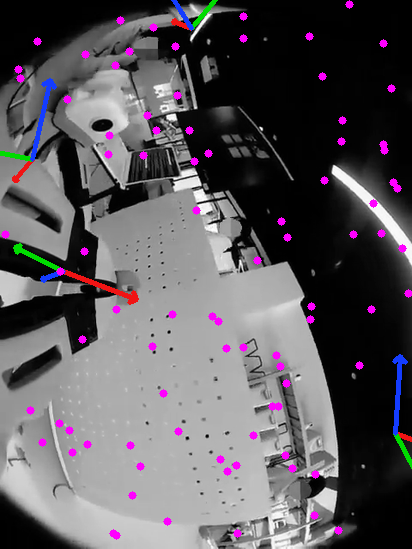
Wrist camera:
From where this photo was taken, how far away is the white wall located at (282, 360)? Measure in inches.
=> 91.8 inches
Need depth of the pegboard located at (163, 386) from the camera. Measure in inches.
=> 8.4 inches
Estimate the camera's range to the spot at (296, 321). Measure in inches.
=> 102.8 inches
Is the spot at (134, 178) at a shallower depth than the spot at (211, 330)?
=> nope
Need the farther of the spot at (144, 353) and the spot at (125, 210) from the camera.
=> the spot at (125, 210)
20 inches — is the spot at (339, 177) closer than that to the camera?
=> nope
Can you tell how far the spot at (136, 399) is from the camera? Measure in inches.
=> 8.1 inches
